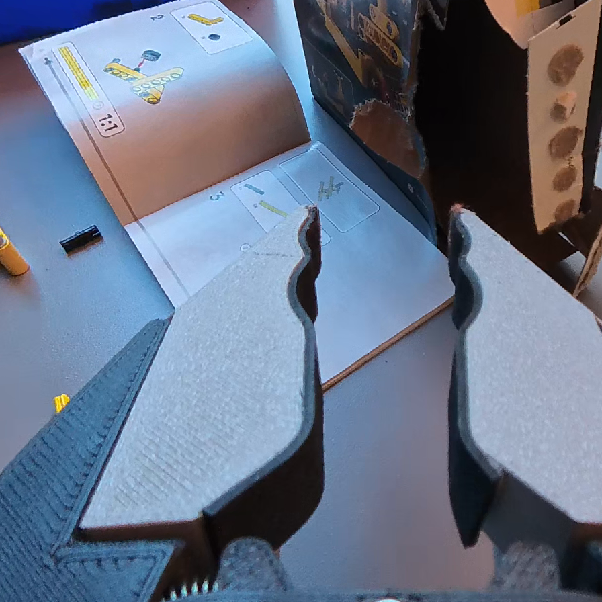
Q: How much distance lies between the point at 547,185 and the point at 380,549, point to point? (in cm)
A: About 12.0 cm.
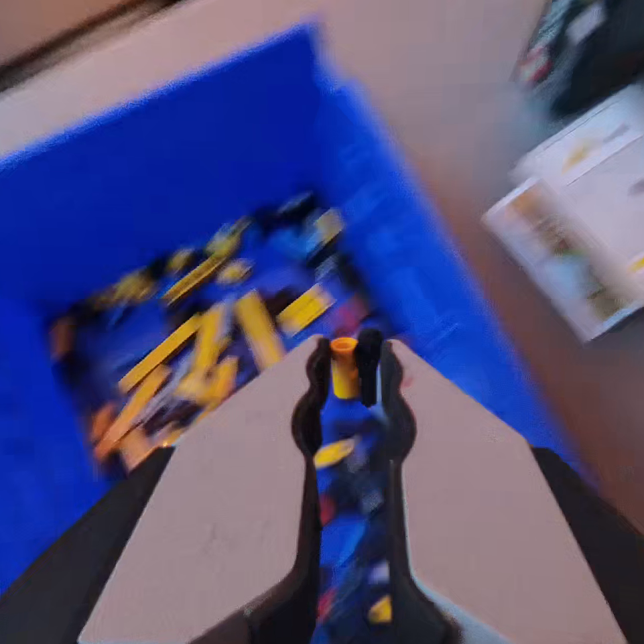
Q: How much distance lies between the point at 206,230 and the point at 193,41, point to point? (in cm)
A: About 14.0 cm.
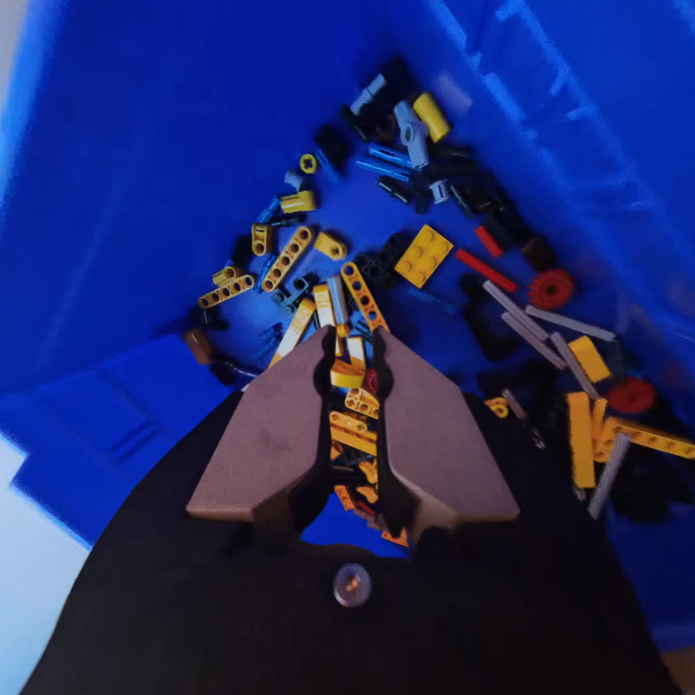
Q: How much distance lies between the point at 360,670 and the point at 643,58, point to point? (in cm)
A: About 9.6 cm.
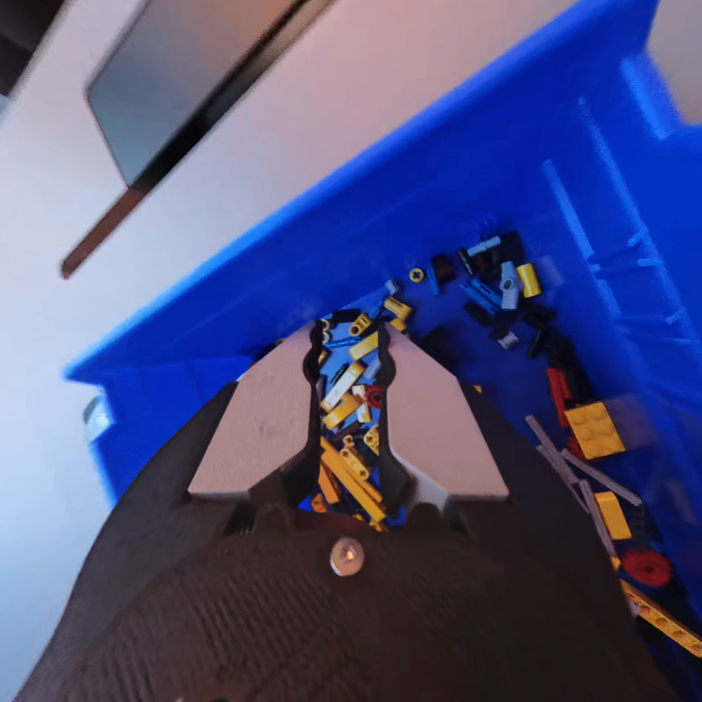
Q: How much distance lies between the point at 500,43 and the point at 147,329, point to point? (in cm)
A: About 21.5 cm.
